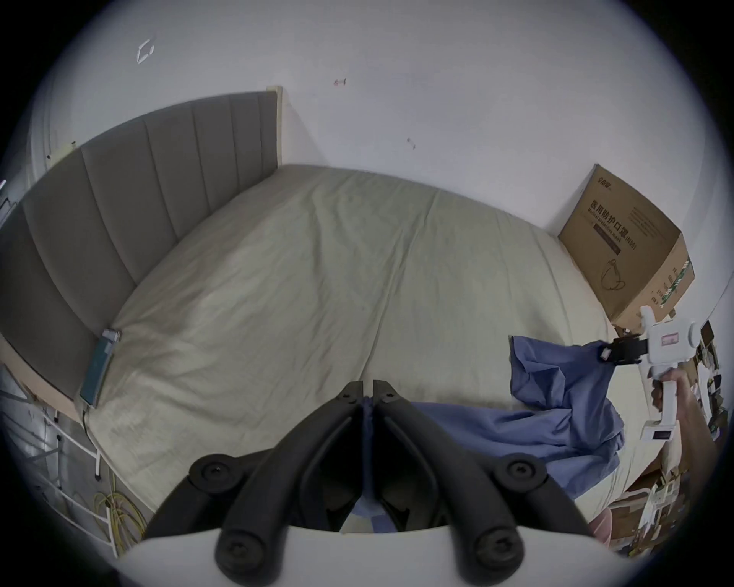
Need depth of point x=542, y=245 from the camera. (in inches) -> About 27.8 inches.
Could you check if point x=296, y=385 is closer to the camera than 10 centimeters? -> no
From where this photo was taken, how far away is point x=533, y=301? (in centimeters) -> I'd estimate 45.0 centimeters.
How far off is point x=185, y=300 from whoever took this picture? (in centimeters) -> Roughly 31.4 centimeters from the viewpoint.
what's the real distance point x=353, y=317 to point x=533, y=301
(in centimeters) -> Estimated: 45.6 centimeters.
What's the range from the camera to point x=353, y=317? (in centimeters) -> I'd estimate 35.1 centimeters.
